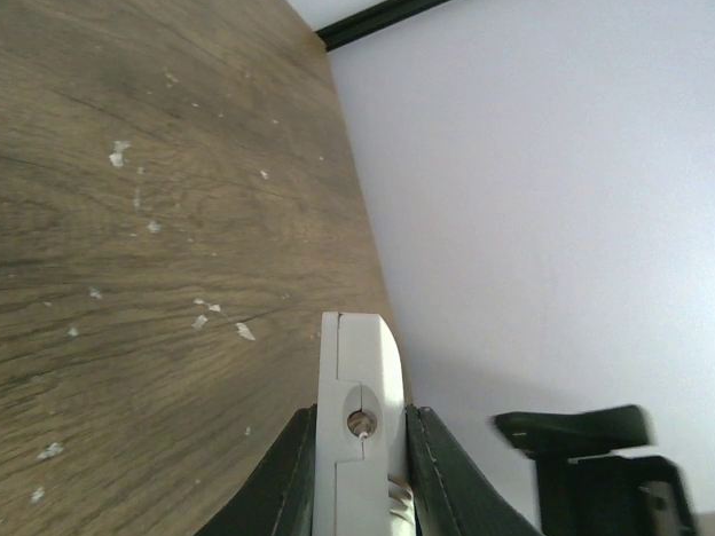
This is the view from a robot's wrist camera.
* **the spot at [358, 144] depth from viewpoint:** 77.5 centimetres
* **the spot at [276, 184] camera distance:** 45.2 centimetres
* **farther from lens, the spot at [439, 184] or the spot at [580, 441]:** the spot at [439, 184]
